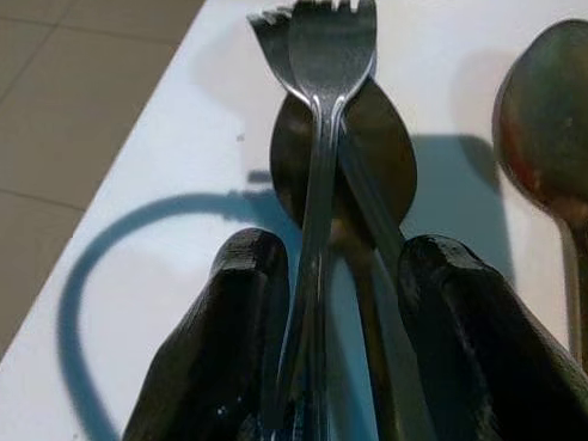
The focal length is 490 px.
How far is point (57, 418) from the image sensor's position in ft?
0.396

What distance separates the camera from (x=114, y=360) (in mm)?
126

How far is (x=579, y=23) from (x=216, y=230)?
0.450 ft

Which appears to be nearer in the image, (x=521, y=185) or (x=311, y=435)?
(x=311, y=435)

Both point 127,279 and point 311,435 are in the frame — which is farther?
point 127,279

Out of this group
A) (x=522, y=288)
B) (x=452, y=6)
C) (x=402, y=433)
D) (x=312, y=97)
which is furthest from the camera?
(x=452, y=6)

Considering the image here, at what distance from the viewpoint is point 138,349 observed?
127mm

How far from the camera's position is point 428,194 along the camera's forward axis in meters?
0.142

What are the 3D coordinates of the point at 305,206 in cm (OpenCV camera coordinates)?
(0.3, -0.4, 13.6)

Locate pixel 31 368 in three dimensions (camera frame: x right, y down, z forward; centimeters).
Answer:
(-6.8, 3.9, 12.8)

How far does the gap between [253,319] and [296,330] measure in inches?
2.02

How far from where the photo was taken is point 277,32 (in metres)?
0.171

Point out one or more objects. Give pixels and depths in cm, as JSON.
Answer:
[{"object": "spoon", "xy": [391, 159], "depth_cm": 14.6}]

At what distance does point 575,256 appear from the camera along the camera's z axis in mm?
128

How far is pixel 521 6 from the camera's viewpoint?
0.180 metres

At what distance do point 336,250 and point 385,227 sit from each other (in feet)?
0.049

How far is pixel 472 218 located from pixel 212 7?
0.436 feet

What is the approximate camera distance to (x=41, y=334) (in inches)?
5.22
